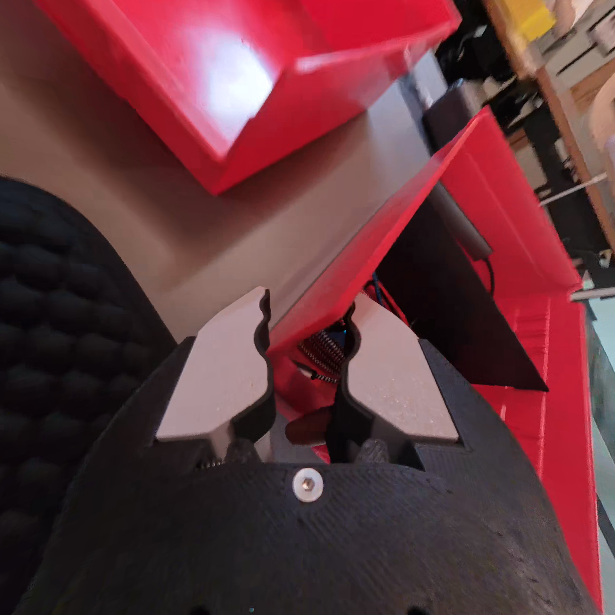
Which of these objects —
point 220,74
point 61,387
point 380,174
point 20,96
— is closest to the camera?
point 61,387

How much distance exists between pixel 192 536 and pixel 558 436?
24.5 cm

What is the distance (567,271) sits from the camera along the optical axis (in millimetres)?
268

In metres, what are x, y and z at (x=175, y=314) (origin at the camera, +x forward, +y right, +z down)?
(0.151, -0.077, 0.004)

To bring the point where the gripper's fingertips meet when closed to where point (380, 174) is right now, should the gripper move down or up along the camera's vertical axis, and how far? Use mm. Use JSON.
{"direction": "up", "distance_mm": 147}

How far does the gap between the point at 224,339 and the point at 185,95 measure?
0.400ft

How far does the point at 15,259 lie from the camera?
0.106 m

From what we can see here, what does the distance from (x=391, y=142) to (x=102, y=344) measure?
375 millimetres

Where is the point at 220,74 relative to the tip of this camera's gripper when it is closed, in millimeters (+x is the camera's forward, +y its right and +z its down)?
(59, -68, -175)

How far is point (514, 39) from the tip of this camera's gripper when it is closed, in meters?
1.775

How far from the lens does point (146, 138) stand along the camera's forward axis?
0.541ft

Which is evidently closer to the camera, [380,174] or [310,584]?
[310,584]

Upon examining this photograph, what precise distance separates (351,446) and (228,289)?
0.394 ft

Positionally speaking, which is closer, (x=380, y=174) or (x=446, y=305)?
(x=446, y=305)

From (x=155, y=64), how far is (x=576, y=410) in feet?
1.089

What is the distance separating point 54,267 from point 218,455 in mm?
114

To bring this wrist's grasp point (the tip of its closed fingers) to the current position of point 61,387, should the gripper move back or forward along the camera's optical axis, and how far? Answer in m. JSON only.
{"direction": "back", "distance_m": 0.040}

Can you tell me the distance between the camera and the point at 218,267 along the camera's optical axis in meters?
0.172

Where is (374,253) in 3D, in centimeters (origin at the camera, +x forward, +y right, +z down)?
(10.2, 2.7, -2.2)

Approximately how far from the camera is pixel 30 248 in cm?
11.0

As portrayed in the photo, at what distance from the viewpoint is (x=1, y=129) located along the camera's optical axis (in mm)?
127

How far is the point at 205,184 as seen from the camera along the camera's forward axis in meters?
0.164

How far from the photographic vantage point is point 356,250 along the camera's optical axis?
5.61 inches

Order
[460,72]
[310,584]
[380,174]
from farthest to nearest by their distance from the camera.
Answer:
[460,72] → [380,174] → [310,584]

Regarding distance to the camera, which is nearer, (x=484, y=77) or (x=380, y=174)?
(x=380, y=174)

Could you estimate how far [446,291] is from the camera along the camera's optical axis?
0.709 ft

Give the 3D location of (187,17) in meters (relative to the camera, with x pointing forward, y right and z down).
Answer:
(0.198, -0.092, -0.223)
